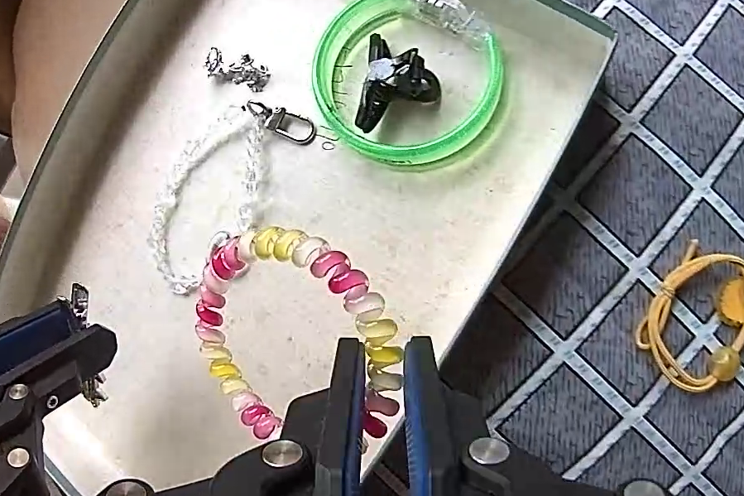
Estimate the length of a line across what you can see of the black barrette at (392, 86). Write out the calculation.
Physical span ~ 3.1 cm
Opposite edges: (364, 81), (440, 95)
Span in pixels = sqrt((440 - 364)**2 + (95 - 81)**2) = 77 px
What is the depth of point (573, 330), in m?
0.180
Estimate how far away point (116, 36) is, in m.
0.216
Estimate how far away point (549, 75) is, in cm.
19.1
